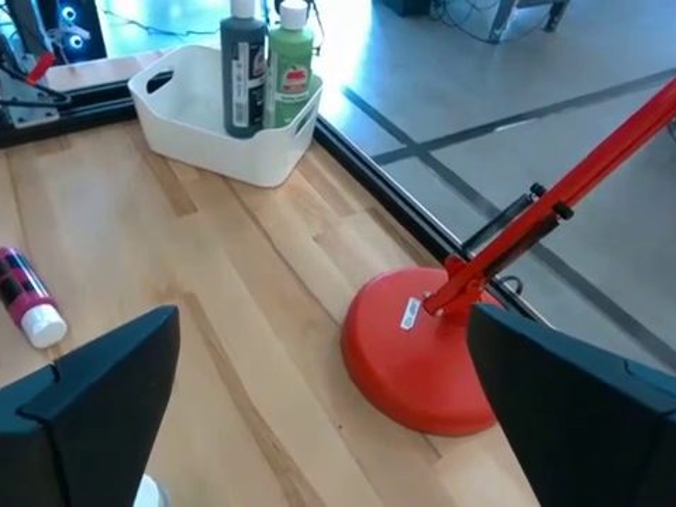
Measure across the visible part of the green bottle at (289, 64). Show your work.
True size ≈ 4.4 cm
Edge pixels: (269, 63), (310, 65)
Size in the image = √((310 - 269)² + (65 - 63)²) = 41 px
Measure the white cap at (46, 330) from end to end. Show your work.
True size ≈ 3.2 cm
Edge pixels: (32, 309), (55, 343)
Size in the image = √((55 - 32)² + (343 - 309)²) = 41 px
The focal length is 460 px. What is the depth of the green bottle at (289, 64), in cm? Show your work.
Distance from the camera = focal length × true size / size in the image = 460 × 4.4 / 41 = 49.4 cm
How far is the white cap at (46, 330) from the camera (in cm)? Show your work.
Distance from the camera = focal length × true size / size in the image = 460 × 3.2 / 41 = 35.9 cm
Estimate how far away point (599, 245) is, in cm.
170.8
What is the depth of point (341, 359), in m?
0.375
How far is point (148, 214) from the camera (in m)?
0.477
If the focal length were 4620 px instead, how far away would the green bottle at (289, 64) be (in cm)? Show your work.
Distance from the camera = focal length × true size / size in the image = 4620 × 4.4 / 41 = 495.8 cm
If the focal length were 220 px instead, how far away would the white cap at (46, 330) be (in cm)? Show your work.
Distance from the camera = focal length × true size / size in the image = 220 × 3.2 / 41 = 17.2 cm
